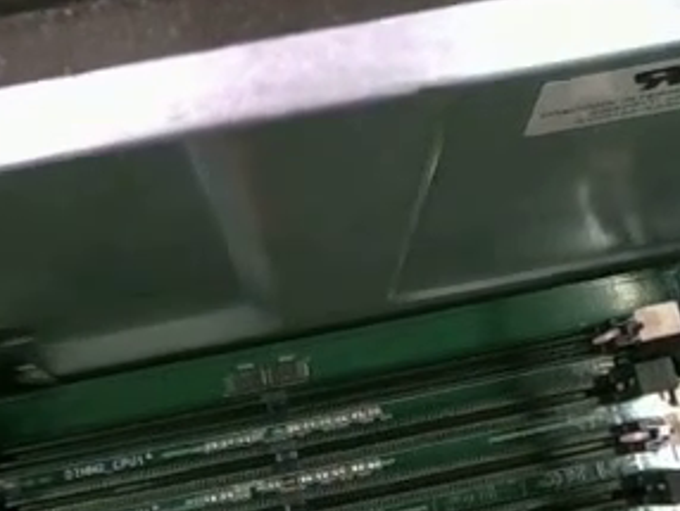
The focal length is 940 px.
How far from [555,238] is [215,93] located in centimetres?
11.8

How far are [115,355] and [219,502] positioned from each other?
0.036 meters

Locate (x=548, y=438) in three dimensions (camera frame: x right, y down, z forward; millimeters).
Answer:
(43, 37, 197)

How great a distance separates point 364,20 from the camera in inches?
2.29

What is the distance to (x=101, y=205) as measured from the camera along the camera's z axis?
0.111 metres

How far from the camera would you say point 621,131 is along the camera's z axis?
0.115 metres

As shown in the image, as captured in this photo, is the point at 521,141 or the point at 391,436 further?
the point at 391,436

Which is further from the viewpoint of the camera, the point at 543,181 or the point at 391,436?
the point at 391,436

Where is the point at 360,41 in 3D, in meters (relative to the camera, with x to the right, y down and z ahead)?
(0.001, -0.013, 0.058)

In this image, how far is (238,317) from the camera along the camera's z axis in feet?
0.572

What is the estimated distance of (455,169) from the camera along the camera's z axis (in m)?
0.117

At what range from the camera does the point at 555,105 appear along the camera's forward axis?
4.02 inches

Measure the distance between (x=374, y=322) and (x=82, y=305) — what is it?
0.066 metres

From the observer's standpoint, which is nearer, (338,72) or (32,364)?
(338,72)

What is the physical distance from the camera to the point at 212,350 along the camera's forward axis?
7.78 inches

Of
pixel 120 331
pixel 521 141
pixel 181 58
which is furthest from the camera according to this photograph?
pixel 120 331

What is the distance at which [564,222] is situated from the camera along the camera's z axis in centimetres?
15.5

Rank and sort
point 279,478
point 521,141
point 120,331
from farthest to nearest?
1. point 279,478
2. point 120,331
3. point 521,141

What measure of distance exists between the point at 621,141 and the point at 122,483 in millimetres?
125

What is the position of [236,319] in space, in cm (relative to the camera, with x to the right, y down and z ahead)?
(-1.9, 1.2, 17.6)

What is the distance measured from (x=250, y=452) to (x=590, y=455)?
69 mm

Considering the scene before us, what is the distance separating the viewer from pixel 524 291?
205 mm

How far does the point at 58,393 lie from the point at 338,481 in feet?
0.199
